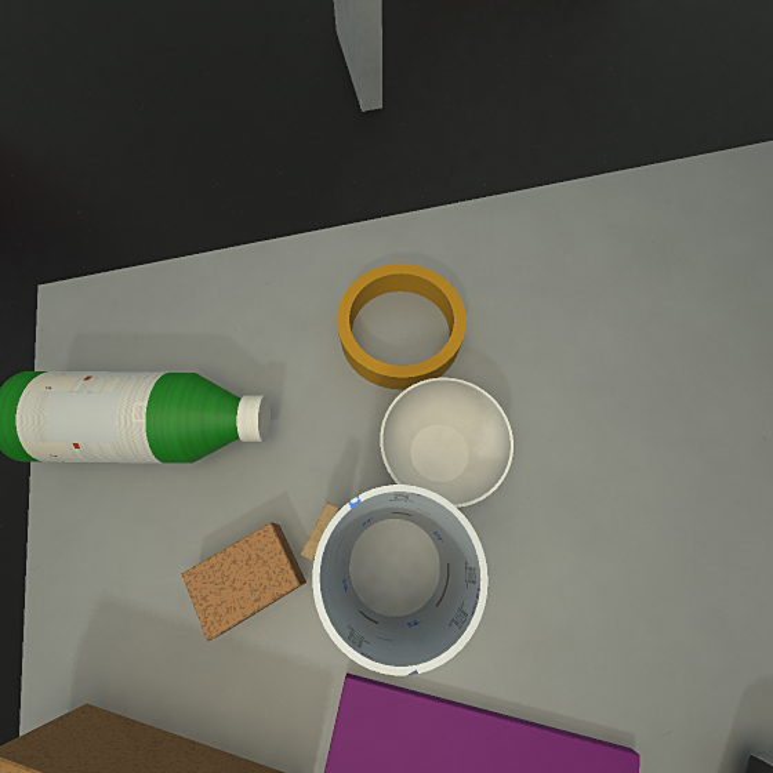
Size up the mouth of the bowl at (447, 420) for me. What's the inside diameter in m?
0.078 m
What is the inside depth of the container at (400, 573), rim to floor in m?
0.117 m
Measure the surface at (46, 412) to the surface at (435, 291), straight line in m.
0.264 m
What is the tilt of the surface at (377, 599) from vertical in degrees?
90°
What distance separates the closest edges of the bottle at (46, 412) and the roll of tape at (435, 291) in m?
0.063 m
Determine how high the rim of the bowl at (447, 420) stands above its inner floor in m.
0.038 m
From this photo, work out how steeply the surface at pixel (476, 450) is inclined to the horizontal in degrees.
44°
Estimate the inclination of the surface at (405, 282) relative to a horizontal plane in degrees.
90°
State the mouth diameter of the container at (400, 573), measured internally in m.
0.062 m
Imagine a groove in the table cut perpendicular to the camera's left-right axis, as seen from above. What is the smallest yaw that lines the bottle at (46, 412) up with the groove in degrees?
89°
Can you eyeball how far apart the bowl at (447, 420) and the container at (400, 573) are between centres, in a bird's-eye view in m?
0.079 m
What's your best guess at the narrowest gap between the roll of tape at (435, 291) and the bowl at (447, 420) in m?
0.013 m
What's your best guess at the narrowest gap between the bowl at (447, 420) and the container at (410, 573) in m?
0.006 m
